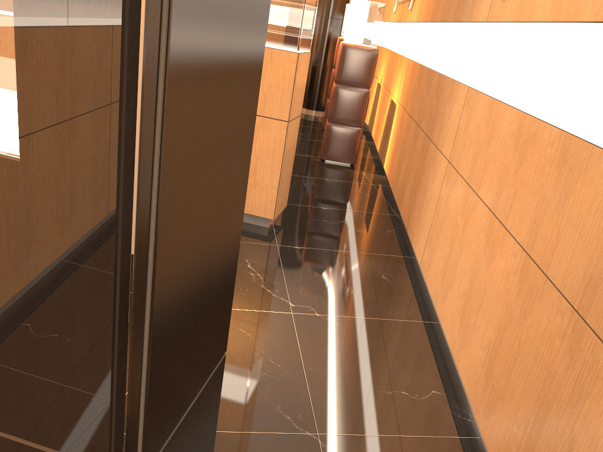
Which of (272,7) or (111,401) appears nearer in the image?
(111,401)

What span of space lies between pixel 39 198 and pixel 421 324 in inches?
124

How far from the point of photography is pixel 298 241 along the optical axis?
14.1 ft

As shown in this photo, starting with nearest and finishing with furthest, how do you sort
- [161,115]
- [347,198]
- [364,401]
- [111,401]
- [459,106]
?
[161,115], [111,401], [364,401], [459,106], [347,198]

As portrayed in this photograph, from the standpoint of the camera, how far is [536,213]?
2.17 metres

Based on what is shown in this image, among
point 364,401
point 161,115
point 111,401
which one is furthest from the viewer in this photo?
point 364,401

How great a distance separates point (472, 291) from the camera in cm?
276

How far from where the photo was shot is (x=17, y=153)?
1.29 feet

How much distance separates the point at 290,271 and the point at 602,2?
2484 millimetres

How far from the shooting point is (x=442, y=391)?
2756 mm

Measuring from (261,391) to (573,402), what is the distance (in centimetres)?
139

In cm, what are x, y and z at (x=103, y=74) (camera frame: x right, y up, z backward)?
(-20, 15, -53)

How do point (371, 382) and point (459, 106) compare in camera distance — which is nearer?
point (371, 382)

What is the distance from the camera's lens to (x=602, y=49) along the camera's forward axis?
1.88m

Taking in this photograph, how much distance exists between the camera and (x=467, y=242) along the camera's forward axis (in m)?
2.97

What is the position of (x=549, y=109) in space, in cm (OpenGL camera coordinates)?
(106, 50, -222)

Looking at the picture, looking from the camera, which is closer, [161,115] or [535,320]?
[161,115]

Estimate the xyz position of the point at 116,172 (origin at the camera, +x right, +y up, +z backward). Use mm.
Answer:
(-215, 63, -606)

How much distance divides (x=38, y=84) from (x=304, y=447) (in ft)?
7.00

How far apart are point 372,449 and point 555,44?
195 cm

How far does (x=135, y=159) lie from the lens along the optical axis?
667mm

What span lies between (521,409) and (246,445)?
44.1 inches

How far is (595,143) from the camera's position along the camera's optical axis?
1.82 meters
